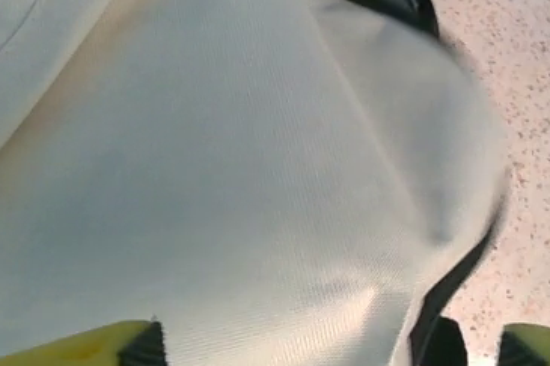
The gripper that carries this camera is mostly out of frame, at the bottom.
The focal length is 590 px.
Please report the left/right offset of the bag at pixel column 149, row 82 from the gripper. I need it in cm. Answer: 6.1 centimetres left
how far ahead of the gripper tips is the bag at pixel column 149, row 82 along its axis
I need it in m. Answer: 0.117 metres
